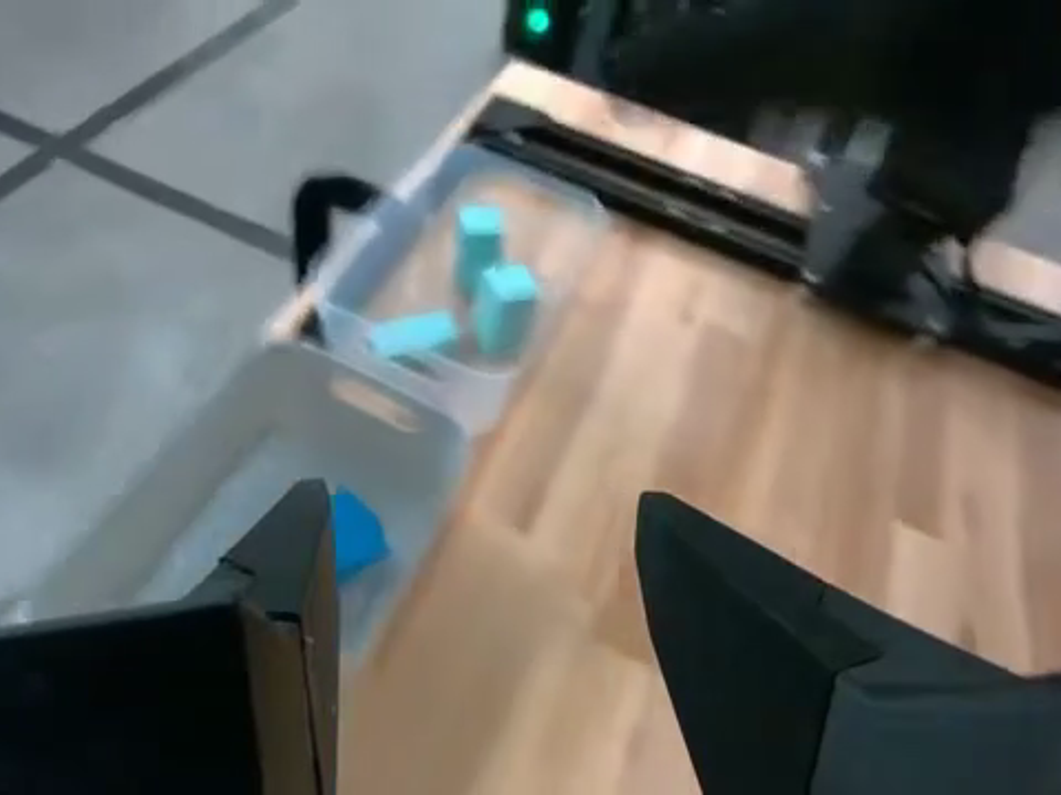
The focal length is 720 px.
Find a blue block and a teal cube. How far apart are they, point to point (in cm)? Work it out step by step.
Blue block: pixel (509, 290), depth ≈ 47.2 cm
Teal cube: pixel (480, 219), depth ≈ 50.8 cm
Difference in the image plane ≈ 5.9 cm
Depth difference = 50.8 − 47.2 = 3.6 cm
Distance = √(difference in the image plane² + depth difference²) = √(5.9² + 3.6²) = 6.9 cm
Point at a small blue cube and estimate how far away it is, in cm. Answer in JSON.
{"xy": [412, 334], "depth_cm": 50.0}
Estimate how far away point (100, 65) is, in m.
2.02
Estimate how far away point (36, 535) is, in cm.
122.5
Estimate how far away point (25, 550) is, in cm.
120.8
